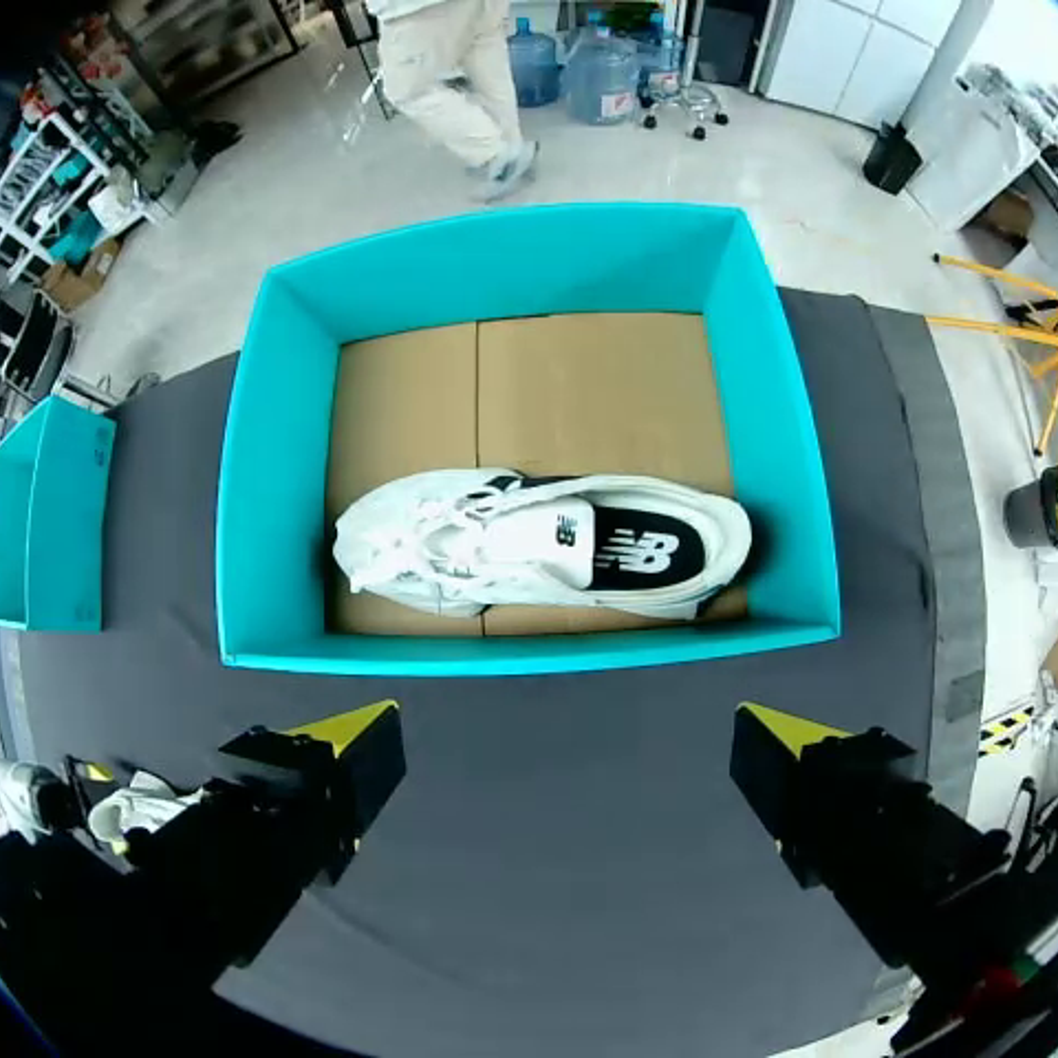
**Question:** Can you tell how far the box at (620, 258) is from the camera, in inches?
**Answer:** around 12.3 inches

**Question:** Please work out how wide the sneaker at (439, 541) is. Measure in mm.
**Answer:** around 73 millimeters

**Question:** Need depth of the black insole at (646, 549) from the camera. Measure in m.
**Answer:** around 0.313 meters

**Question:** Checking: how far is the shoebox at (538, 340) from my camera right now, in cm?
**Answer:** around 38.5 centimeters

